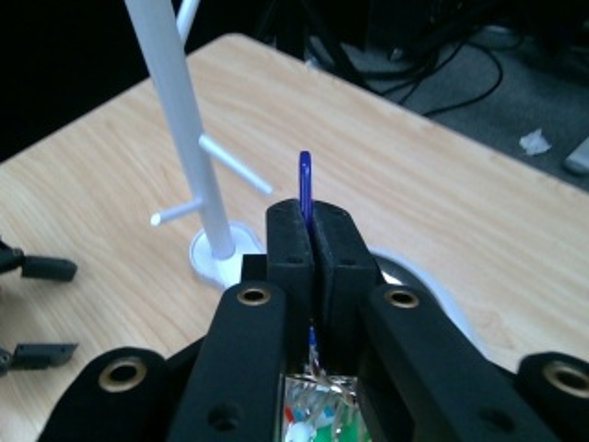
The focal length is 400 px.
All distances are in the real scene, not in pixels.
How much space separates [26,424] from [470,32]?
192.4cm

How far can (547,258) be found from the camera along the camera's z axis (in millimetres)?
330

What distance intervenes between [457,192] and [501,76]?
1395mm

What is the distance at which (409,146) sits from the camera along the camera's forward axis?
0.416m

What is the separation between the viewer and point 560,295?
311 millimetres

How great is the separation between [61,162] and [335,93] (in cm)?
32.5

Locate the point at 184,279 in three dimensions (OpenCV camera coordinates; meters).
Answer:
(-0.093, 0.049, 0.336)

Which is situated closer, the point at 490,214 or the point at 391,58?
the point at 490,214

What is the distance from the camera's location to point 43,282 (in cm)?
34.1

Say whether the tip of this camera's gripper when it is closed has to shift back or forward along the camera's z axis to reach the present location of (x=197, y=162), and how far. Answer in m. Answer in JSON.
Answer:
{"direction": "forward", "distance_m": 0.133}

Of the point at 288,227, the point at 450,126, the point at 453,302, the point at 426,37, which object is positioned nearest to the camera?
the point at 288,227

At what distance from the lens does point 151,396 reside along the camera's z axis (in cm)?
5.3

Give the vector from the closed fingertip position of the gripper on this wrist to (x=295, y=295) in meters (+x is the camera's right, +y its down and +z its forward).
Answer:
(-0.002, 0.008, -0.033)

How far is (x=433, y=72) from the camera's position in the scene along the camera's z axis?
5.119 feet

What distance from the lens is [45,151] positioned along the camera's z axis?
17.58 inches

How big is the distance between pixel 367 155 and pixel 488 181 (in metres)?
0.115

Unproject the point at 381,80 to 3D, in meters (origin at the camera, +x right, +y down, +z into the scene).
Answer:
(0.330, -0.535, 1.539)

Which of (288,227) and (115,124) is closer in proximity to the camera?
(288,227)

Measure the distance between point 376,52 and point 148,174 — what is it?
1430 mm

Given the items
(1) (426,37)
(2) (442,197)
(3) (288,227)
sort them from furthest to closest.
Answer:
1. (1) (426,37)
2. (2) (442,197)
3. (3) (288,227)

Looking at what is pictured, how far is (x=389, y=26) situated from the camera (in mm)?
1484

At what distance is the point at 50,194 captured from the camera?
40.5 cm

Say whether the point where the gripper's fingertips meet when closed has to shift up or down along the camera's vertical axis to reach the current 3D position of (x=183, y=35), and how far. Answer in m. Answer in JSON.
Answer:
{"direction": "up", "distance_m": 0.103}

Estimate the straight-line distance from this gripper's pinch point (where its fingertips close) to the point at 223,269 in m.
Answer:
0.221

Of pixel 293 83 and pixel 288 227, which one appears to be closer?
pixel 288 227

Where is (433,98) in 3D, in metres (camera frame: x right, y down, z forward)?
(0.500, -0.442, 1.472)

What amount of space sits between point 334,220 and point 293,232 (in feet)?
0.040
